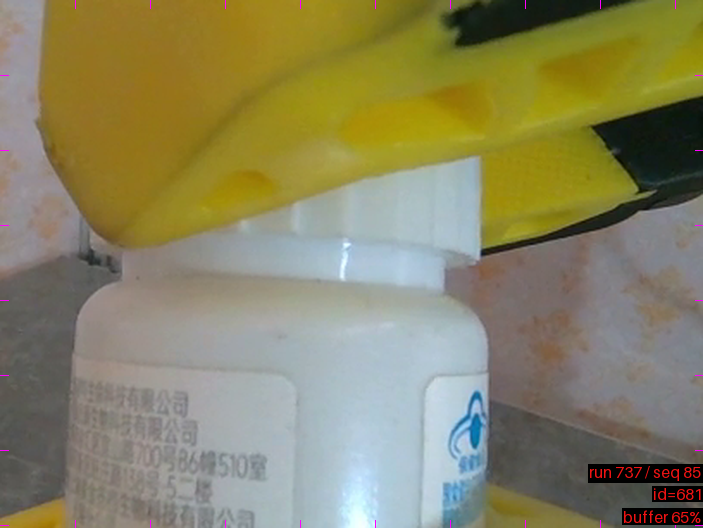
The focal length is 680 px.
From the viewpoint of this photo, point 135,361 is 5.7 cm away.
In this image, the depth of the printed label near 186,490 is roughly 5.5 cm.
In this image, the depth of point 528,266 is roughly 62.0 cm.
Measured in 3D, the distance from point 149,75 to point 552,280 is 60.0 cm.
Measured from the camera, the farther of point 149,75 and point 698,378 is point 698,378.
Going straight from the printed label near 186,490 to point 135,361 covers 1.2 cm.
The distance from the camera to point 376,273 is 6.1 cm.
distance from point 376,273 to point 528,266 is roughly 57.9 cm
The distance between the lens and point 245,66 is 4.3 cm.
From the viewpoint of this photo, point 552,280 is 61.7 cm away.
